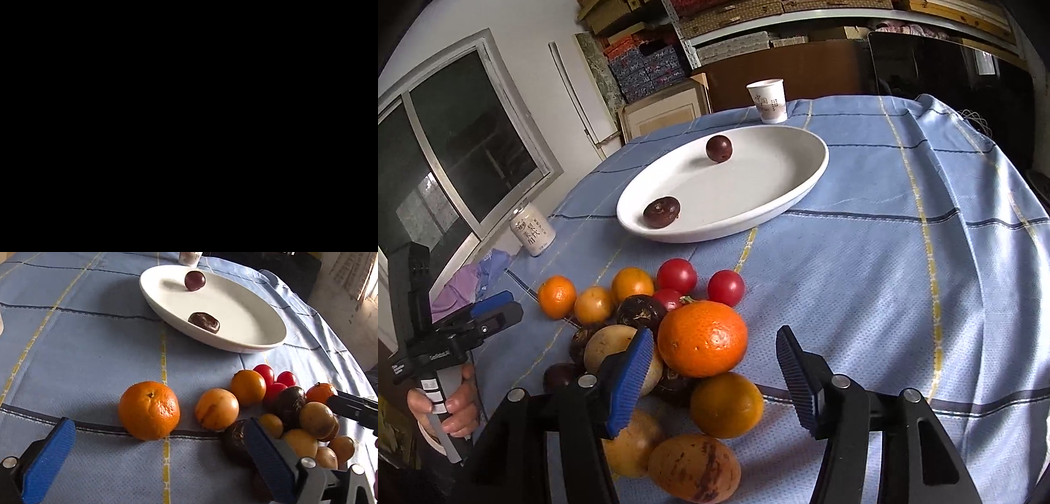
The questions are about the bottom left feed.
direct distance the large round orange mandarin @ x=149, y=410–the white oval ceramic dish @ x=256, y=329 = 11 inches
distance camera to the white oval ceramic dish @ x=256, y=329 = 13 inches
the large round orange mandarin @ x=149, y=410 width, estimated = 2 inches
